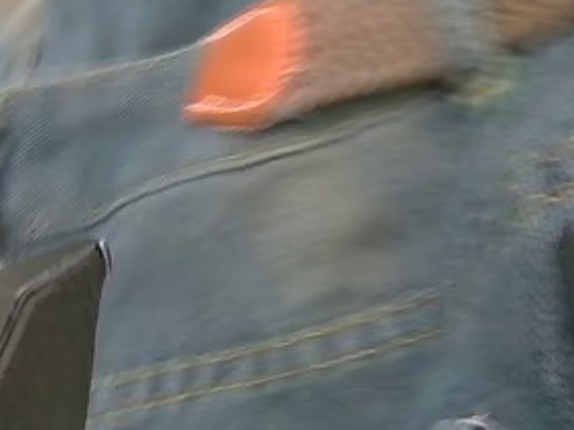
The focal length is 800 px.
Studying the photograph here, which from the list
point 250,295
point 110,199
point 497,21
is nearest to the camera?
point 497,21

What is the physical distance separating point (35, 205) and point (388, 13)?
5.54 inches

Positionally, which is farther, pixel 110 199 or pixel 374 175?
pixel 110 199

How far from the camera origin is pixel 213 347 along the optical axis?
168 mm

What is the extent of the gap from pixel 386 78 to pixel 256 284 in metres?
0.050

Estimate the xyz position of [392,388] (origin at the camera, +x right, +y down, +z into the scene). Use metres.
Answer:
(0.018, 0.029, 0.135)

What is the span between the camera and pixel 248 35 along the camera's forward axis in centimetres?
17.3

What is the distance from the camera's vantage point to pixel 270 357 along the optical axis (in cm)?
15.4

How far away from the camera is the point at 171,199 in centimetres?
18.8

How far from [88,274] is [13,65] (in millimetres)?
233

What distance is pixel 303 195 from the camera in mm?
157

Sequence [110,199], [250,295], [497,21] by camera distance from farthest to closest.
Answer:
[110,199], [250,295], [497,21]

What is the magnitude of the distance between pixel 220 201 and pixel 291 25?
0.136 feet

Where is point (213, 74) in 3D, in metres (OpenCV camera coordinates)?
(-0.017, -0.032, 0.180)

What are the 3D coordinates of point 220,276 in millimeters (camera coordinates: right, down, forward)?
(-14, 13, 170)

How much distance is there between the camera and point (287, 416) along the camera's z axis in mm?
153

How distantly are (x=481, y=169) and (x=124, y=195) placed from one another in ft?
0.363

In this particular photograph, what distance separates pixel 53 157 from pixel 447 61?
146 mm

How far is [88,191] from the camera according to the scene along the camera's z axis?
9.01 inches

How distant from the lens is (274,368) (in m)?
0.153

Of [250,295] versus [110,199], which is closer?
[250,295]

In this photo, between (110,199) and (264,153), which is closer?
(264,153)

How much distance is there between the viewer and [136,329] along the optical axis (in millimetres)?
185
